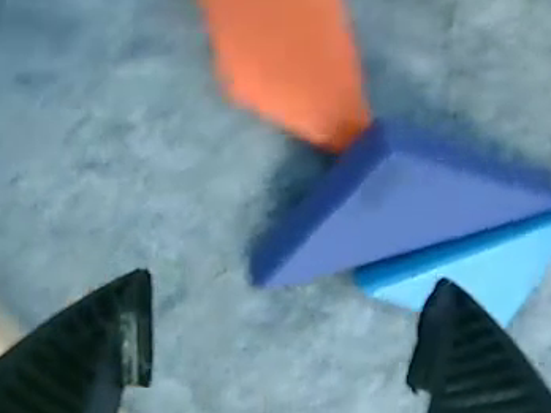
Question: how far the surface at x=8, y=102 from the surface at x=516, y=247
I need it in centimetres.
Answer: 10.9cm

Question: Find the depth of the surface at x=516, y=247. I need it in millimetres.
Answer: 154mm

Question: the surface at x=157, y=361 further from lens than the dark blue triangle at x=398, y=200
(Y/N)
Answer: Y

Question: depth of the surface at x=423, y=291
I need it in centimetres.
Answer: 15.9cm

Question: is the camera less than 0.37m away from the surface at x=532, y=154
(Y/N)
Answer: Y

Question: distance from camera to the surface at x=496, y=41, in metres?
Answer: 0.146m

